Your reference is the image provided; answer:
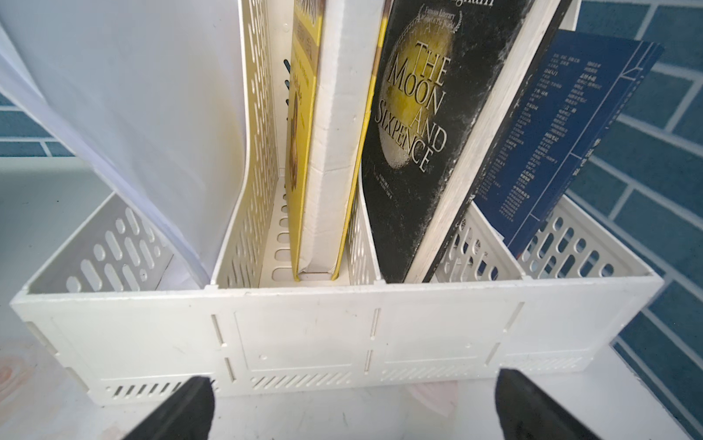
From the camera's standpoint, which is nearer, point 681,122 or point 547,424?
point 547,424

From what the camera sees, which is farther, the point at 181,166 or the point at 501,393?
the point at 181,166

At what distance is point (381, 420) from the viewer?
0.613ft

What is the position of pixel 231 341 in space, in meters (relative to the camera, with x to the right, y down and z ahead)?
(-0.064, 0.060, 0.156)

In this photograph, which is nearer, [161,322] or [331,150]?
[161,322]

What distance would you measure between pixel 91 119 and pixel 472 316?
191 millimetres

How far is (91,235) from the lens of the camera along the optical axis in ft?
0.545

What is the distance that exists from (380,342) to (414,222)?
90mm

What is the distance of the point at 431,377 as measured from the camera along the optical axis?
201mm

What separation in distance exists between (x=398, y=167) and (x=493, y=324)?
127mm

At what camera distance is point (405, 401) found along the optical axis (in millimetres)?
197

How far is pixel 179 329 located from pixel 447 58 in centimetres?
21.8

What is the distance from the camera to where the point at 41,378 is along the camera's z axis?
0.186 metres

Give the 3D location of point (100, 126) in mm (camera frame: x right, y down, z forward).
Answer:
(-93, -32, 105)

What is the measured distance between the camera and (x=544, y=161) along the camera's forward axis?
23.0cm

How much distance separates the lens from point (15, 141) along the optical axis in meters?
0.419

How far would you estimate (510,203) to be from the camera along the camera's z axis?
25.5 centimetres
